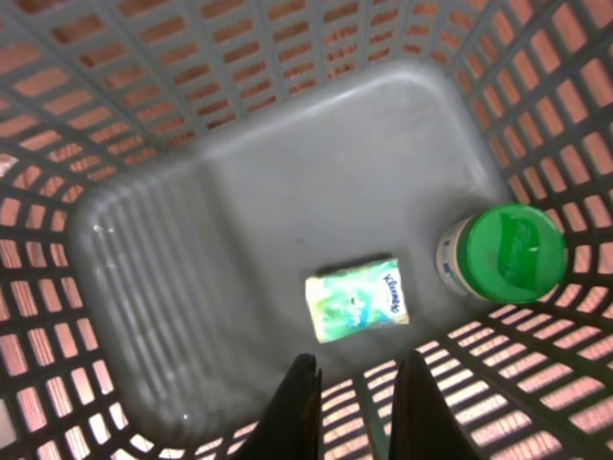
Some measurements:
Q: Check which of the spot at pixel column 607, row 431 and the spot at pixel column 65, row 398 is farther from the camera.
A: spot at pixel column 65, row 398
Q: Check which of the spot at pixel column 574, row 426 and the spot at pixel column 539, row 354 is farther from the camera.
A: spot at pixel column 539, row 354
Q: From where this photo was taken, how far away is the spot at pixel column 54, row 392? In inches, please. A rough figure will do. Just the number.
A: 11
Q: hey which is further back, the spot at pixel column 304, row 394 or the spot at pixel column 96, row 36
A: spot at pixel column 96, row 36
